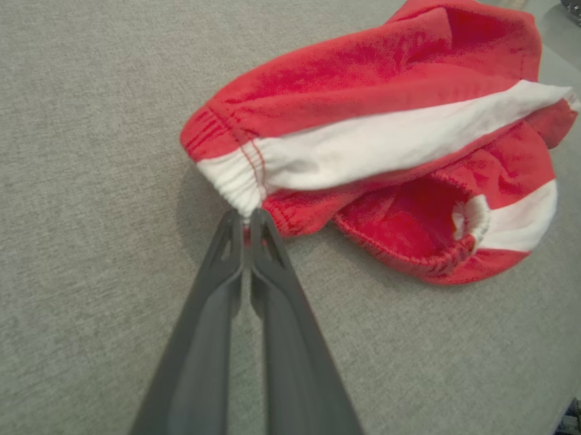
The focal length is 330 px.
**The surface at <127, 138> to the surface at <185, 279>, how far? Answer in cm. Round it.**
7 centimetres

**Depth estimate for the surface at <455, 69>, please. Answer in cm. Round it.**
20 centimetres

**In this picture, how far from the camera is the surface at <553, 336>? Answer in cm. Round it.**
19 centimetres

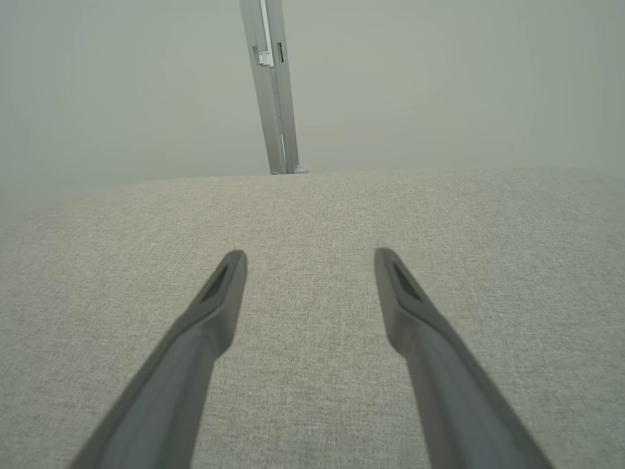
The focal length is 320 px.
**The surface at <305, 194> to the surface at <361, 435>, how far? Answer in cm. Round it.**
26 centimetres

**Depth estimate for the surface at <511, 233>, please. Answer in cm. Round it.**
29 centimetres

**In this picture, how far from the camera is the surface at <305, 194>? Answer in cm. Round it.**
38 centimetres

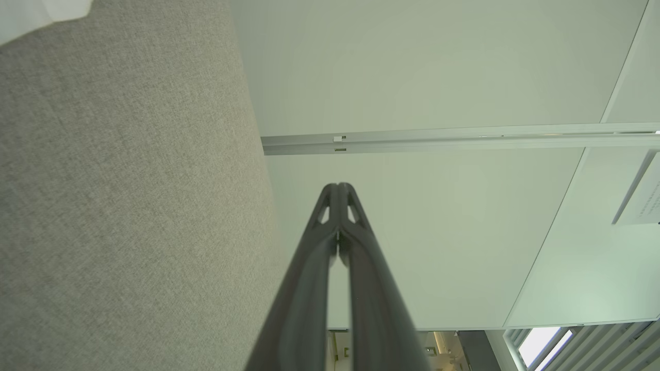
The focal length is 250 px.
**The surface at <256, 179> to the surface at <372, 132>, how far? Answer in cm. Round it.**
44 centimetres

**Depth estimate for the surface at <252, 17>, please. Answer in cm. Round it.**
59 centimetres

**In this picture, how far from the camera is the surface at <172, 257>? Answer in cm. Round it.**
20 centimetres

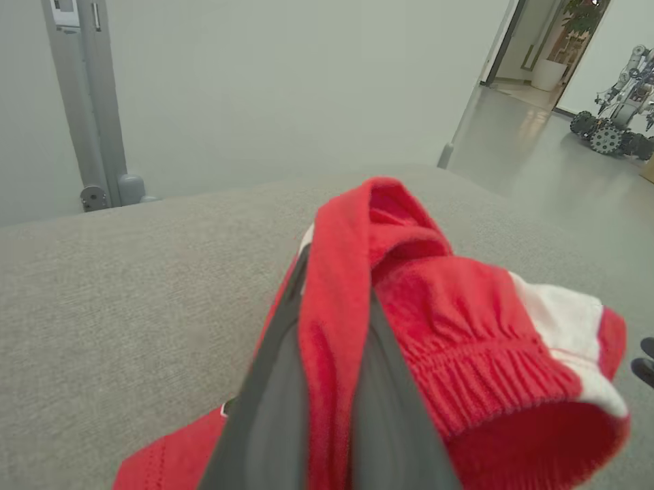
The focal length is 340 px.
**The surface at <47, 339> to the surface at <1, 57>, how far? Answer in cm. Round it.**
43 centimetres

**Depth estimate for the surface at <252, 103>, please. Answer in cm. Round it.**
63 centimetres

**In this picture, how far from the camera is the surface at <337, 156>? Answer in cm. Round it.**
84 centimetres

